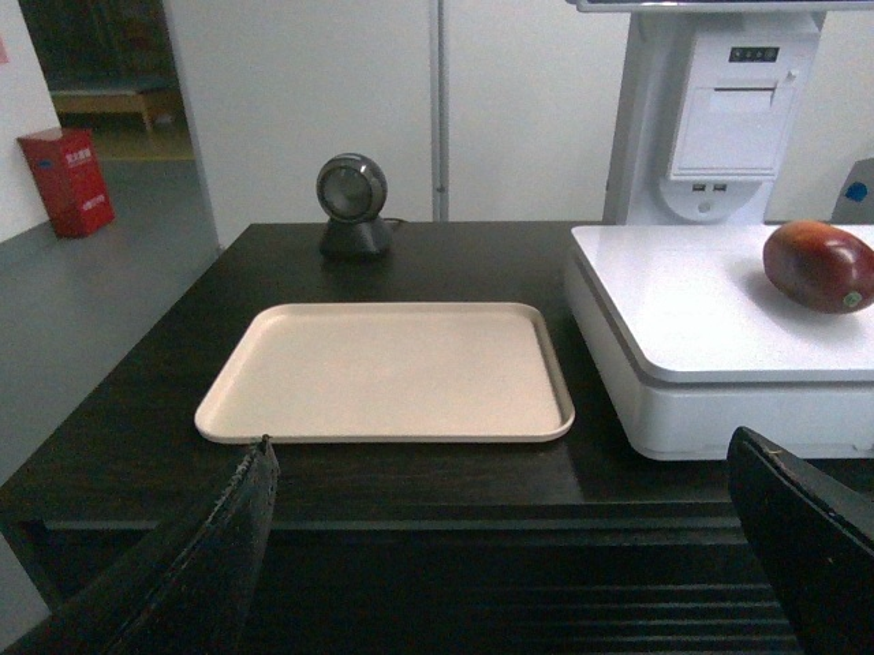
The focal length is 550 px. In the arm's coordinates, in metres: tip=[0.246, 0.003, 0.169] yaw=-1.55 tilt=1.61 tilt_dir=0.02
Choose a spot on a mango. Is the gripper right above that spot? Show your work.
Mango: pixel (818, 265)
Spot straight below the gripper: below the picture
Error right in the picture ≈ 0.255 m
Error up in the picture ≈ 0.289 m
Picture right, in the arm's axes = (cos(yaw), sin(yaw)) = (cos(-1.55), sin(-1.55)) = (0.021, -1.000)
Picture up, in the arm's axes = (-sin(yaw), cos(yaw)) = (1.000, 0.021)
Move = error right × picture right + error up × picture up = 0.255 × (0.021, -1.000) + 0.289 × (1.000, 0.021) = (0.294, -0.249) m
Goal = tip + move = (0.246, 0.003) + (0.294, -0.249) = (0.540, -0.246) m
Distance to move = √(0.294² + (-0.249)²) = 0.385 m
Lined up (within 0.02 m)? 0.385 ≥ 0.02, so no
